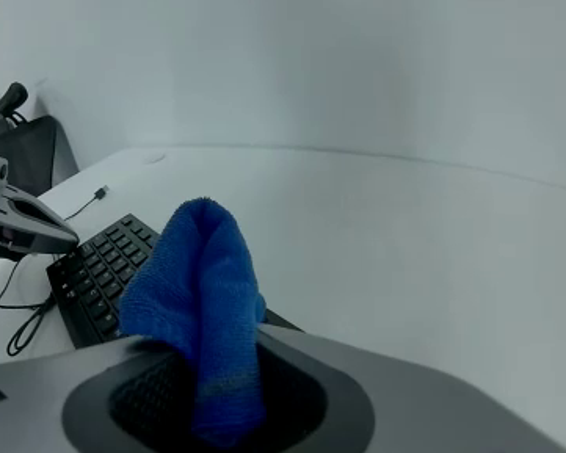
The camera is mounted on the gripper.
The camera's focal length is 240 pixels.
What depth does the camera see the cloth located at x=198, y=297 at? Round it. Somewhere near 9 cm.
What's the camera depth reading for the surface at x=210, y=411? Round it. The surface at x=210, y=411 sits about 7 cm away.
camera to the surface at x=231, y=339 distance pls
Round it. Roughly 8 cm from the viewpoint.
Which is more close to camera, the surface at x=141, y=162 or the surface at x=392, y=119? Looks like the surface at x=392, y=119.
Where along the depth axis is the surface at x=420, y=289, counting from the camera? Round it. Close to 22 cm.
